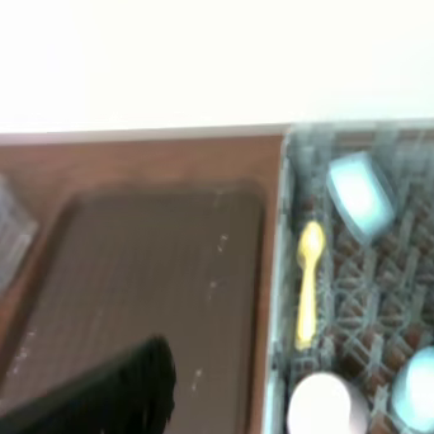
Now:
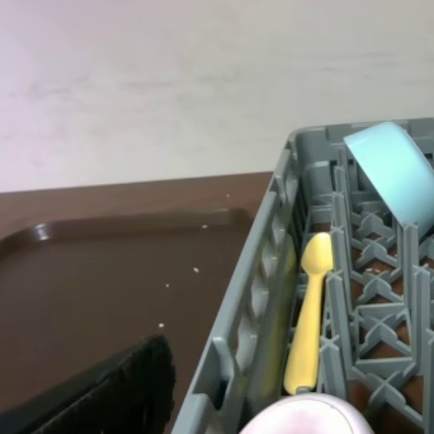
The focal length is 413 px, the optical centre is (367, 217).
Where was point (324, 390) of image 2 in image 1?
[319, 336]
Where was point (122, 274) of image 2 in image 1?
[172, 240]
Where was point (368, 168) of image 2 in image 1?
[347, 200]
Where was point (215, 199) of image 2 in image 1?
[221, 161]
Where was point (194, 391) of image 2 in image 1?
[272, 370]
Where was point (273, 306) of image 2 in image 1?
[290, 295]
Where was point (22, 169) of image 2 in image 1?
[42, 118]
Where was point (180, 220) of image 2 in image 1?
[200, 186]
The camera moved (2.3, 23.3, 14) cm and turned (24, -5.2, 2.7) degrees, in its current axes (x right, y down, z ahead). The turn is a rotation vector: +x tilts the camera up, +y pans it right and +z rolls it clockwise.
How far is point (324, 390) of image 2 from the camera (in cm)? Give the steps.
Match in image 1: (319, 336)
Lens distortion: small
Without the rotation = (319, 336) rotated by (-24, 5.2, -2.7) degrees = (362, 565)
Parallax in y = 565 - 390 = 175 px
Pixels from centre = 565 - 217 = 348 px
Depth = (focal length * move down - pixels from centre * move ahead) / parallax = (413 * 23.3 - 348 * 14) / 175 = (9622.9 - 4872) / 175 = 4750.9 / 175 = 27.1 cm
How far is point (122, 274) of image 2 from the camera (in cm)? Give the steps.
Match in image 1: (172, 240)
Lens distortion: small
Without the rotation = (172, 240) rotated by (-24, 5.2, -2.7) degrees = (201, 434)
Parallax in y = 434 - 274 = 160 px
Pixels from centre = 434 - 217 = 217 px
Depth = (focal length * move down - pixels from centre * move ahead) / parallax = (413 * 23.3 - 217 * 14) / 160 = (9622.9 - 3038) / 160 = 6584.9 / 160 = 41.2 cm
